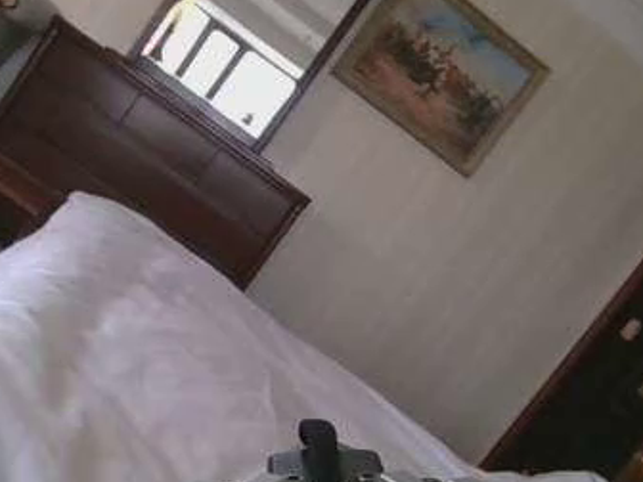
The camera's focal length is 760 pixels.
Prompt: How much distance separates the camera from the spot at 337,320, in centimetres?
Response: 353.8 centimetres

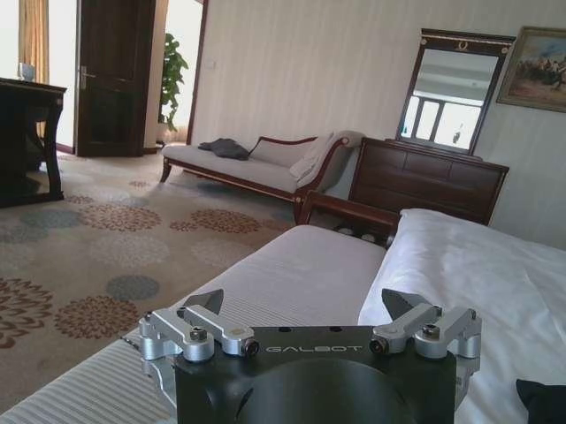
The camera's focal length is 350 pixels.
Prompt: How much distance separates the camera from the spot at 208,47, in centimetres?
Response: 388.2 centimetres

